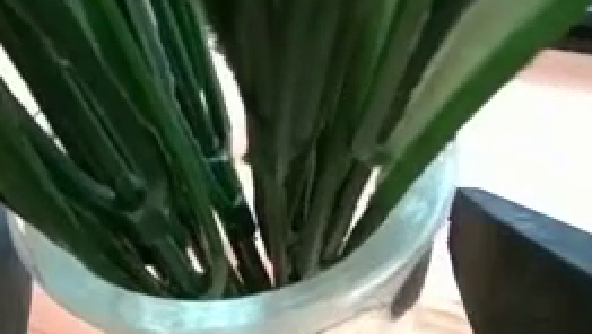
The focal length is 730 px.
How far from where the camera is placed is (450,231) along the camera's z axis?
0.370ft

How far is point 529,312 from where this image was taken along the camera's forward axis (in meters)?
0.09

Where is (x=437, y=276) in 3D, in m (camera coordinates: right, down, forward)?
(0.040, 0.032, 0.229)

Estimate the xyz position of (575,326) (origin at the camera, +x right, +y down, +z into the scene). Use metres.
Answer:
(0.029, 0.017, 0.085)

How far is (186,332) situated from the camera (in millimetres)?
82

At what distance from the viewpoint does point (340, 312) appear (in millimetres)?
85

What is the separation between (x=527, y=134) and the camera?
0.26m

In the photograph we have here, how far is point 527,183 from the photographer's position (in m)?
0.25

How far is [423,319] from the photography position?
0.722 ft

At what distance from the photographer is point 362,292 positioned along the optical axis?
0.09 metres

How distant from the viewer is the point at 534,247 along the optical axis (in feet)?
0.30
